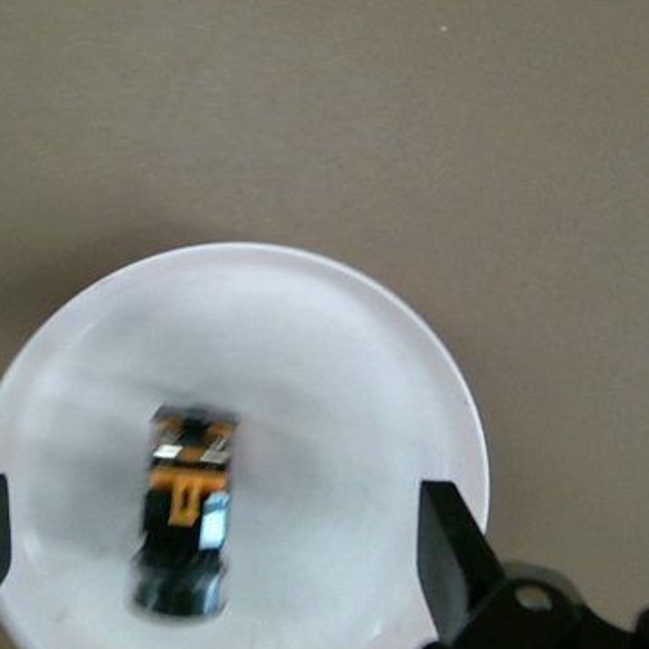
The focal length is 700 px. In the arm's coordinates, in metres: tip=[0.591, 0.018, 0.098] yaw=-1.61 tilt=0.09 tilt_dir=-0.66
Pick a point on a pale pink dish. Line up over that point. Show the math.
Pale pink dish: at (406, 366)
Where the gripper would land: (220, 394)
Offset right in the image: about 0.068 m
Offset up in the image: about 0.011 m
Image right, in the arm's axes = (cos(yaw), sin(yaw)) = (cos(-1.61), sin(-1.61)) = (-0.039, -0.999)
Image up, in the arm's axes = (-sin(yaw), cos(yaw)) = (0.999, -0.039)
Move = offset right * image right + offset up * image up = 0.068 * (-0.039, -0.999) + 0.011 * (0.999, -0.039) = (0.008, -0.068) m
Target = tip + move = (0.591, 0.018) + (0.008, -0.068) = (0.599, -0.050) m
Distance to move = sqrt(0.008^2 + (-0.068)^2) = 0.068 m
Lined up before moving (within 0.02 m)? 0.068 >= 0.02, so no
